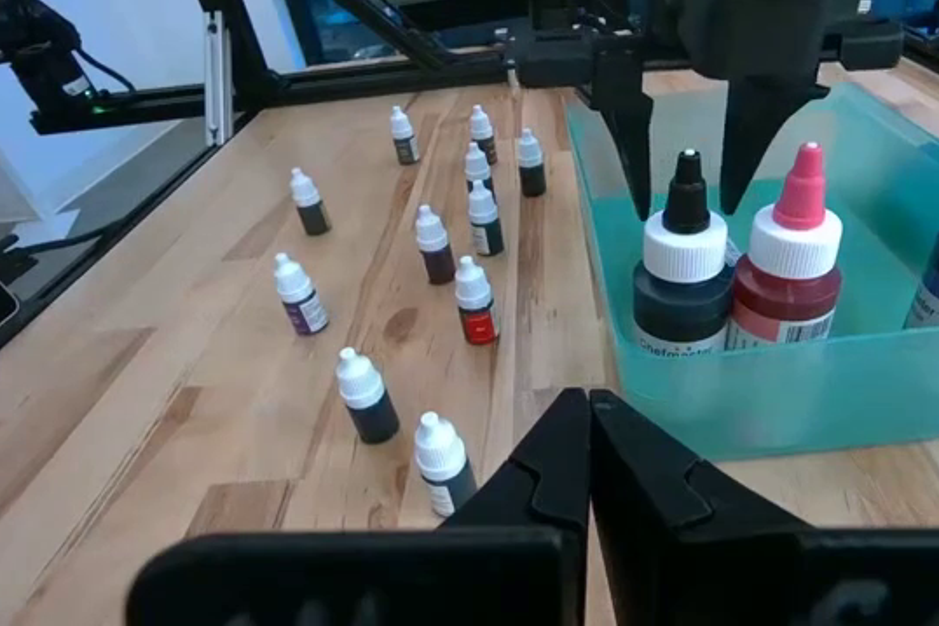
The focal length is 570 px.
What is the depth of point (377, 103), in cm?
64.6
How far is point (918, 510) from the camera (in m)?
0.202
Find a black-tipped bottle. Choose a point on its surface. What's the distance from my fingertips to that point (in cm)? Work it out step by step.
Where the fingertips would meet: pixel (593, 412), depth ~ 10.9 cm
Black-tipped bottle: pixel (681, 274), depth ~ 18.7 cm
Forward = object depth - fingertip depth = 18.7 - 10.9 = 7.8 cm
Right of the fingertips ~ 3.7 cm
Down from the fingertips ~ -3.2 cm
Distance = sqrt(forward**2 + right**2 + down**2) = sqrt(7.8**2 + 3.7**2 + (-3.2)**2) = 9.2 cm
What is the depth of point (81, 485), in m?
0.251
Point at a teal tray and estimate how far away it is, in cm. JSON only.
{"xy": [884, 384], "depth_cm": 20.4}
